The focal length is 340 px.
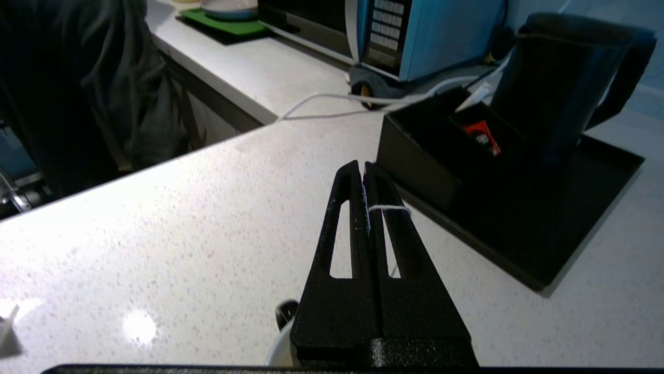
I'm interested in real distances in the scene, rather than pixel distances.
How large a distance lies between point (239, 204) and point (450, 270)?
24.8cm

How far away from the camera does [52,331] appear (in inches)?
10.93

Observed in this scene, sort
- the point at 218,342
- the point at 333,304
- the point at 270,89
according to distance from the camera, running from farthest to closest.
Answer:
the point at 270,89
the point at 218,342
the point at 333,304

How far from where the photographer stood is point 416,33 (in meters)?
0.58

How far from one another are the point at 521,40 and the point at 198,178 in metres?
0.44

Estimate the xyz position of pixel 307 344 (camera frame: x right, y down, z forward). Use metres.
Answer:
(-0.005, 0.030, 0.066)

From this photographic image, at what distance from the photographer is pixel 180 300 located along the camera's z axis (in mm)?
306

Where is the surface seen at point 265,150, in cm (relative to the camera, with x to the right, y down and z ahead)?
(-9.9, -6.2, 49.3)

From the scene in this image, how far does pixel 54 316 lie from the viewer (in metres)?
0.29

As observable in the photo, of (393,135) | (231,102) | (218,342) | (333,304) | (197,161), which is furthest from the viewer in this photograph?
(231,102)

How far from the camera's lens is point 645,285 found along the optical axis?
34.9 centimetres

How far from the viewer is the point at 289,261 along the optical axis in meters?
0.35

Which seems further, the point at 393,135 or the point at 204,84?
the point at 204,84

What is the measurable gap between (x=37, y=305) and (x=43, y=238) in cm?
8.6

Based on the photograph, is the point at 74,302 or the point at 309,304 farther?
the point at 74,302

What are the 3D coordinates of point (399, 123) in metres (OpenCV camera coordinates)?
(0.078, -0.080, 0.392)

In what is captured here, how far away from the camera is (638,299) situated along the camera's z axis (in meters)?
0.34

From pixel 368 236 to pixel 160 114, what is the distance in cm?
77.9

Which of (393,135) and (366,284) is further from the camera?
(393,135)

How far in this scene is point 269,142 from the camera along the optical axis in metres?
0.51

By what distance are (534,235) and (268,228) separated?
0.998 ft

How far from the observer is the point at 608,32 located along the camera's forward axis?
38.8 centimetres

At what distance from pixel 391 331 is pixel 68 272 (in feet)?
1.22
